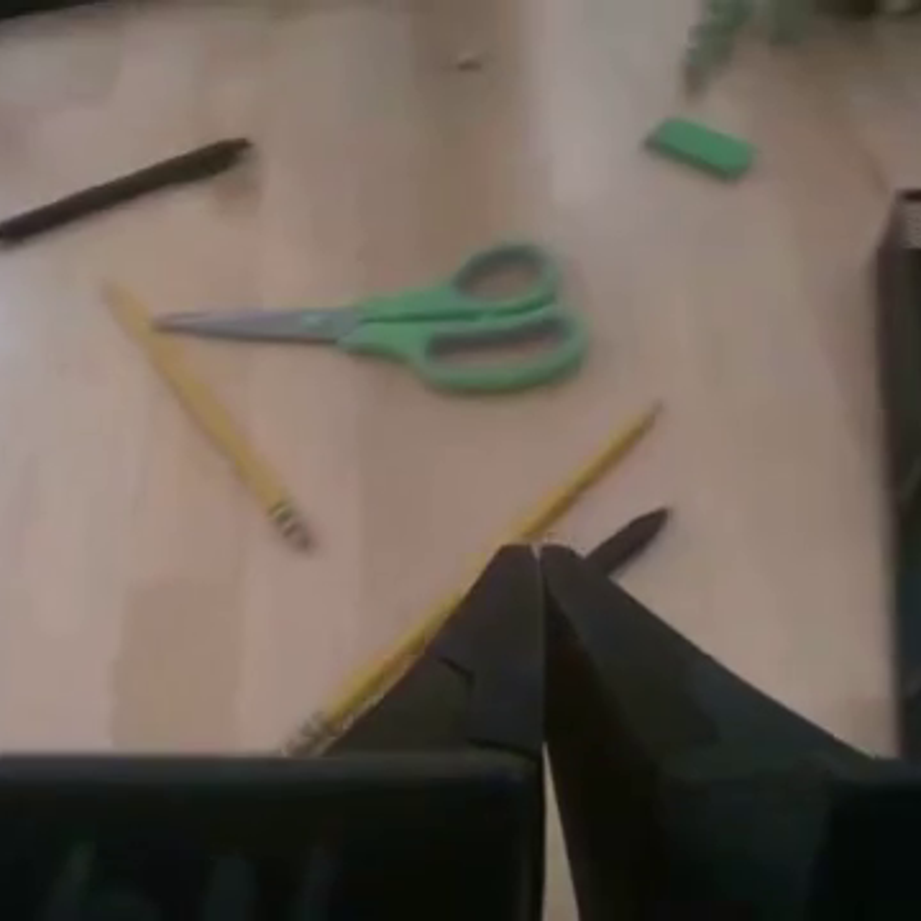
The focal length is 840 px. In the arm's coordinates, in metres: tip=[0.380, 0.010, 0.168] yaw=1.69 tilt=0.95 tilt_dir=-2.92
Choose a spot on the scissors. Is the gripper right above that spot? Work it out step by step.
Scissors: at (484, 344)
Where the gripper would land: (580, 835)
Offset right in the image: about -0.025 m
Offset up in the image: about 0.188 m
Image right, in the arm's axes = (cos(yaw), sin(yaw)) = (cos(1.69), sin(1.69)) = (-0.119, 0.993)
Image up, in the arm's axes = (-sin(yaw), cos(yaw)) = (-0.993, -0.119)
Move = offset right * image right + offset up * image up = -0.025 * (-0.119, 0.993) + 0.188 * (-0.993, -0.119) = (-0.184, -0.047) m
Target = tip + move = (0.380, 0.010) + (-0.184, -0.047) = (0.196, -0.037) m
Length of the move = sqrt((-0.184)^2 + (-0.047)^2) = 0.190 m
Lined up (within 0.02 m)? 0.190 >= 0.02, so no
